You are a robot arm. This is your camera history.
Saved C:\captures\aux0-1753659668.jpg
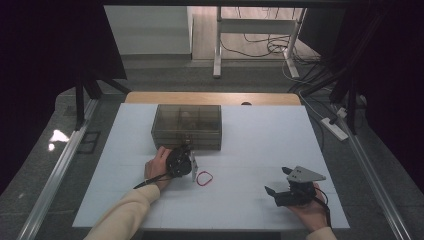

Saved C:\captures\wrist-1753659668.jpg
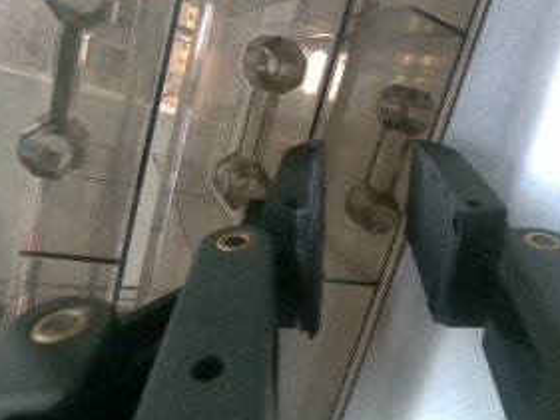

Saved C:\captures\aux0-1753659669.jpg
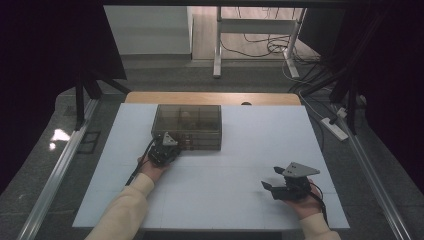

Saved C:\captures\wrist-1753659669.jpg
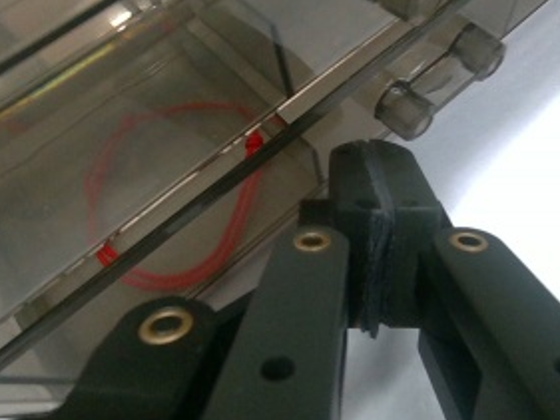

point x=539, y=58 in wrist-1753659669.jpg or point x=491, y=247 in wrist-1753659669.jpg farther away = Point x=539, y=58 in wrist-1753659669.jpg
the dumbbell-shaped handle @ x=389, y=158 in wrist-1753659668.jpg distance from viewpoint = 10 centimeters
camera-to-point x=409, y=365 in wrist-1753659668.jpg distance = 11 centimeters
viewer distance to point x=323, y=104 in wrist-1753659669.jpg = 9 centimeters
